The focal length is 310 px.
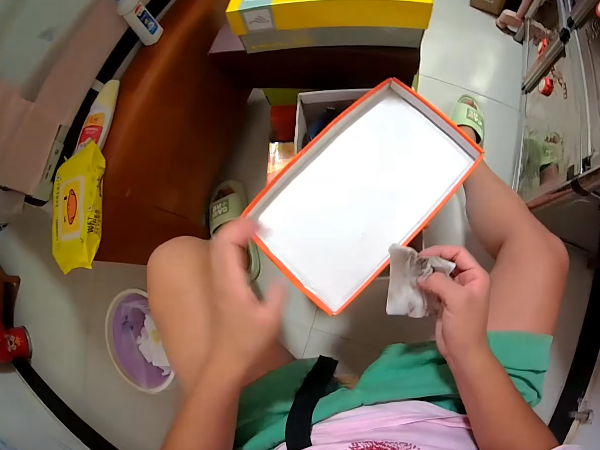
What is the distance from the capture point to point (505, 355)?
0.994 ft

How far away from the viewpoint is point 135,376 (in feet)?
1.892

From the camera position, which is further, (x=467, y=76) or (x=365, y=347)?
(x=467, y=76)

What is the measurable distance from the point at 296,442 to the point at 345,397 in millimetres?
82

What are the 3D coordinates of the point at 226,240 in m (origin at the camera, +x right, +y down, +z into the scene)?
(-0.070, 0.013, 0.290)

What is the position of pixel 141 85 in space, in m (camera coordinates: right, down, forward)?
(-0.285, -0.240, 0.450)

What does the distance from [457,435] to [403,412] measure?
2.90 inches

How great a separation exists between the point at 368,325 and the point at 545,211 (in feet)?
2.109

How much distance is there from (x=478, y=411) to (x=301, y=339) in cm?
57.1

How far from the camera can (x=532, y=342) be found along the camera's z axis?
308 mm

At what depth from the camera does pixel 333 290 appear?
0.366 metres

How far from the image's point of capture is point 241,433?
1.000ft

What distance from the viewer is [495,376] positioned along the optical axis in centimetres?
22.6

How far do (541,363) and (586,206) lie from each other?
0.643m

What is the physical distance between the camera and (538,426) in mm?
199

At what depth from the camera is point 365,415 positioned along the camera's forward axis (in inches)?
11.75

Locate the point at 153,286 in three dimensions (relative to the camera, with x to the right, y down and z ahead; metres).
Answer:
(-0.187, 0.071, 0.355)

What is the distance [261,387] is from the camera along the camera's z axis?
349 millimetres

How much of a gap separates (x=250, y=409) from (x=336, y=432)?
0.105m
